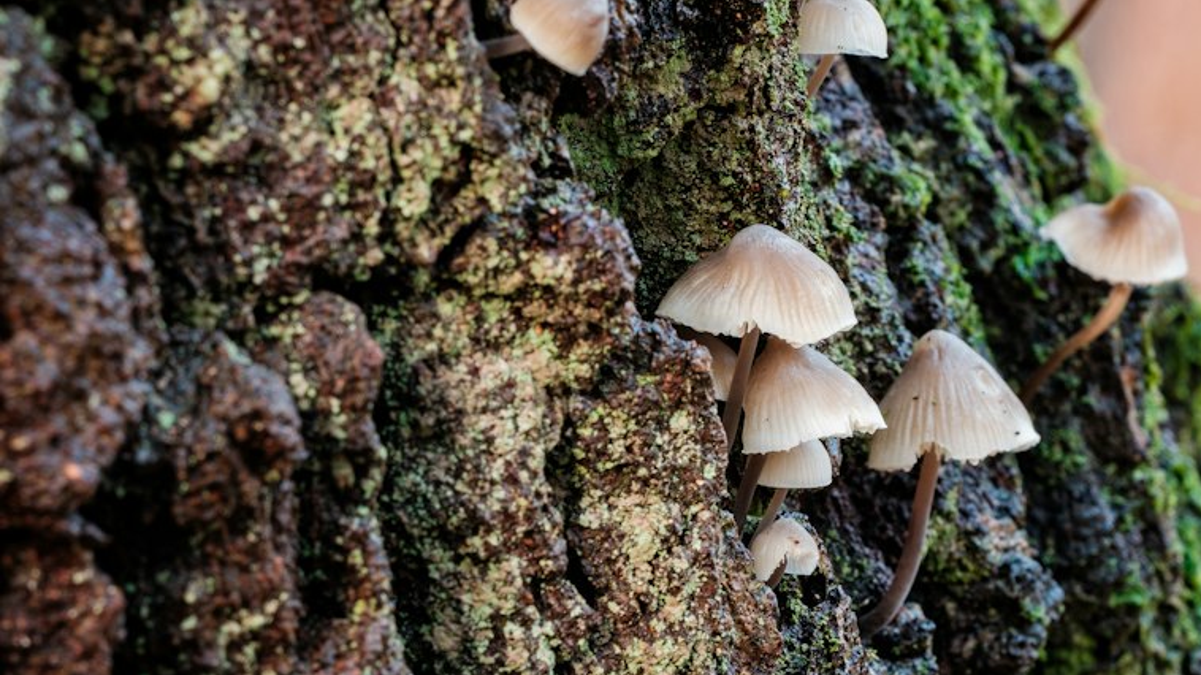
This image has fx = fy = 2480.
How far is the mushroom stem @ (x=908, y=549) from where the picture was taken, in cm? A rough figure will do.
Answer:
The distance from the camera to the mushroom stem @ (x=908, y=549) is 34 cm.
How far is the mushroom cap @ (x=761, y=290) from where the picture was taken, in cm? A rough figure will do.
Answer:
The distance from the camera to the mushroom cap @ (x=761, y=290) is 31 cm.
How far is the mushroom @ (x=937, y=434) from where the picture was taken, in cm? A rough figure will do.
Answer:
The distance from the camera to the mushroom @ (x=937, y=434) is 34 cm.
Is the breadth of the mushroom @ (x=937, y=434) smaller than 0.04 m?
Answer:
yes
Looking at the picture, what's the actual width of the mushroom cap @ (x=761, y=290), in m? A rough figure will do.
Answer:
The mushroom cap @ (x=761, y=290) is roughly 0.03 m across.
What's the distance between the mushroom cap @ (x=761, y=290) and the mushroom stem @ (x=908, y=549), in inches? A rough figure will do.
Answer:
Going straight from the mushroom cap @ (x=761, y=290) to the mushroom stem @ (x=908, y=549) covers 2 in.
